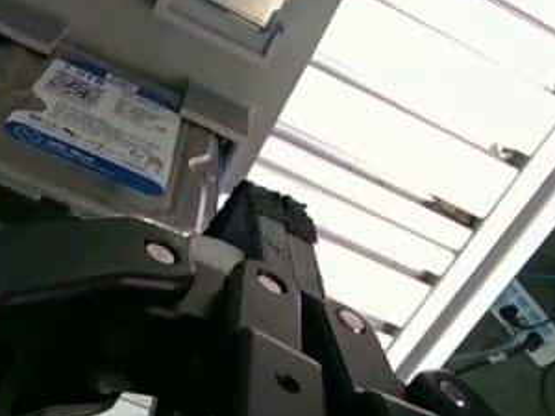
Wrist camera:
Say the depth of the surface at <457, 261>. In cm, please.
41.7 cm
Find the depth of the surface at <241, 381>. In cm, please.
8.8 cm
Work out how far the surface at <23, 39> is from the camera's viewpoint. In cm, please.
30.9 cm
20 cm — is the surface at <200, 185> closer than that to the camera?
No
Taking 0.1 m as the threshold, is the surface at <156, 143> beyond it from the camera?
Yes
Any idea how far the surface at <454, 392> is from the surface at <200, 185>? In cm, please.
17.6 cm
